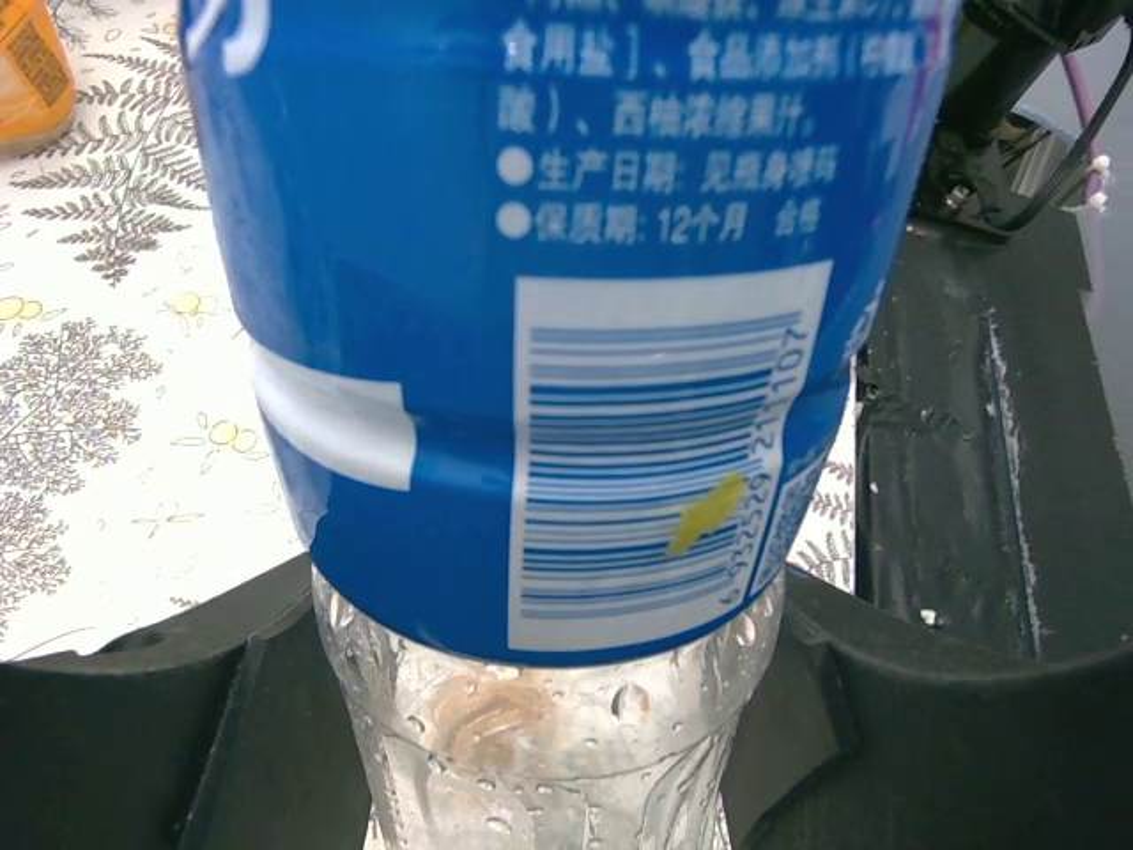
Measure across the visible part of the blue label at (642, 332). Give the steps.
True span: about 4.9 cm
Edge pixels: (250, 332), (866, 332)
Apparent span = 866 - 250 = 616 px
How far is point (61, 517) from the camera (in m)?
0.216
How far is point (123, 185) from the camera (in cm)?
28.7
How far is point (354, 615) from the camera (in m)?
0.070
